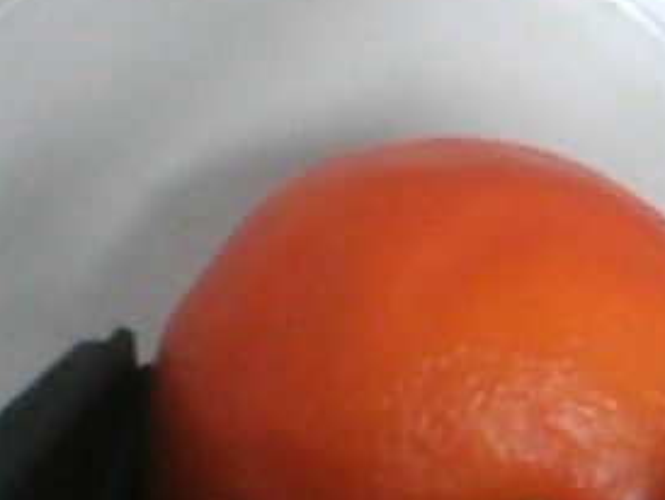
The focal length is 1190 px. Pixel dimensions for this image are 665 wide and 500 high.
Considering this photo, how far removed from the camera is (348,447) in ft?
0.324

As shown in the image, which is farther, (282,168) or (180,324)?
(282,168)

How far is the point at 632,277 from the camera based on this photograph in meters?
0.106

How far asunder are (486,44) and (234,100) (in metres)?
0.043

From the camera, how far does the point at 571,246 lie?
10.6cm

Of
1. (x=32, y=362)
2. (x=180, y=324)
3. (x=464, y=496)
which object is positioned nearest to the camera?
(x=464, y=496)

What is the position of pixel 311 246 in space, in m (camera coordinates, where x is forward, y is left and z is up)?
(0.111, 0.002, 0.000)

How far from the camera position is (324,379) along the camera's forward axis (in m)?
0.101

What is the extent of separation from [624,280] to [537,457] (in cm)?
1.9

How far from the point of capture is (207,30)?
0.190m

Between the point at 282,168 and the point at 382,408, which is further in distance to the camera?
the point at 282,168

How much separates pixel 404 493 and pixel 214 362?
0.022 metres

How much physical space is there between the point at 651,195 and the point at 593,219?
0.092 m

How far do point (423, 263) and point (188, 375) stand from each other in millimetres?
24

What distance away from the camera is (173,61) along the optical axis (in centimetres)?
18.9

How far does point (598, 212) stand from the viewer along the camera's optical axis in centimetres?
11.2

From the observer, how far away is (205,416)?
0.108m

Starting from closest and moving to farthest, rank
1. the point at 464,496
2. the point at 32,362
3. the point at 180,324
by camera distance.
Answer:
the point at 464,496 → the point at 180,324 → the point at 32,362

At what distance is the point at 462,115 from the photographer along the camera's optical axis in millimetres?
195

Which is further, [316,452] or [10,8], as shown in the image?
[10,8]

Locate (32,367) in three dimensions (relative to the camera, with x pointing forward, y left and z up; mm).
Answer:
(180, 43, -17)

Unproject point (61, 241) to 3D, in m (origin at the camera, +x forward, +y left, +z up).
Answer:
(0.183, 0.040, 0.002)
